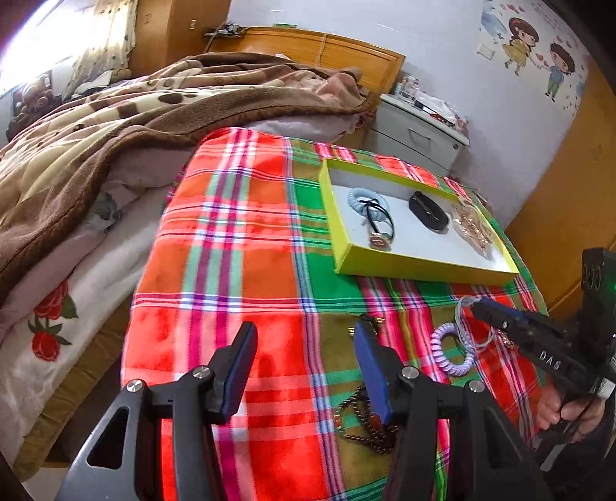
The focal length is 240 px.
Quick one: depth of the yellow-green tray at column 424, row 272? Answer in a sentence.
Seen from the camera, the yellow-green tray at column 424, row 272 lies at a depth of 19.9 centimeters.
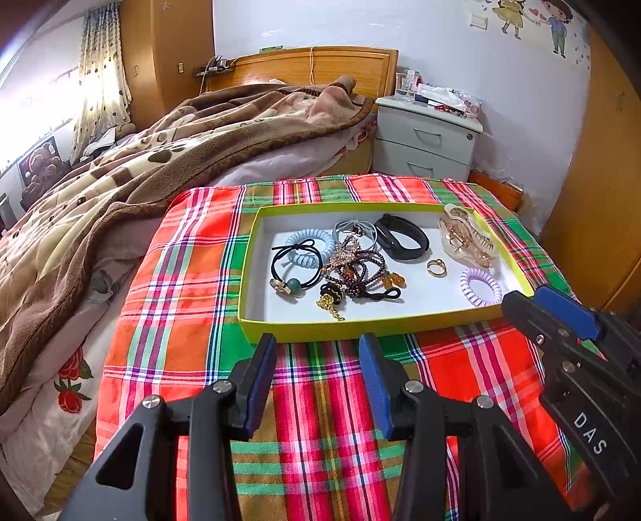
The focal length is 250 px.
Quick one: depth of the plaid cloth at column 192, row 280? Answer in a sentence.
Seen from the camera, the plaid cloth at column 192, row 280 lies at a depth of 23.1 centimeters.
